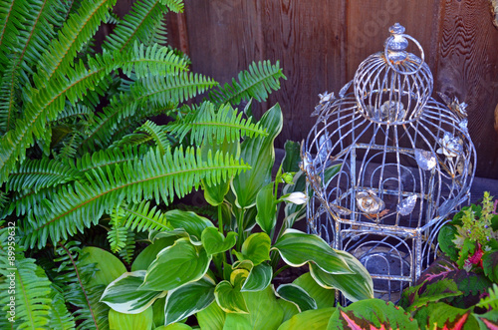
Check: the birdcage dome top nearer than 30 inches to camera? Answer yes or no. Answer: no
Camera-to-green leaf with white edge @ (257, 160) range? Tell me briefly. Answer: 46.0 inches or so.
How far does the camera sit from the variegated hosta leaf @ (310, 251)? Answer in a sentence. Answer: The variegated hosta leaf @ (310, 251) sits about 42.2 inches away.
